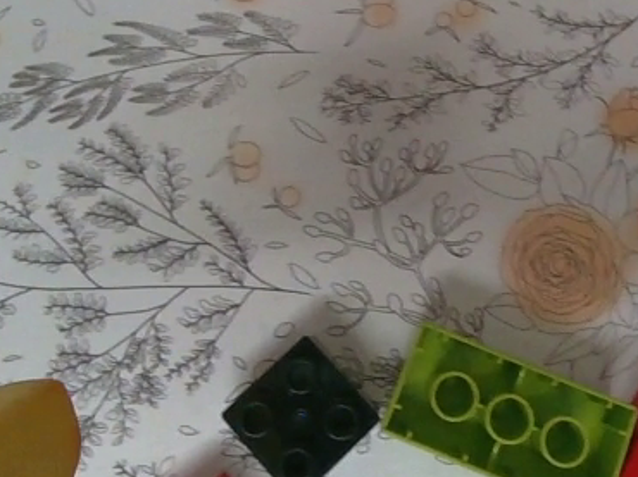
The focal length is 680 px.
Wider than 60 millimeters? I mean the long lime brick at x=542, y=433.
no
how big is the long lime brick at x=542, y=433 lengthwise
I'd put the long lime brick at x=542, y=433 at 6.3 centimeters.
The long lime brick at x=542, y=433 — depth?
About 18.1 centimeters from the camera.
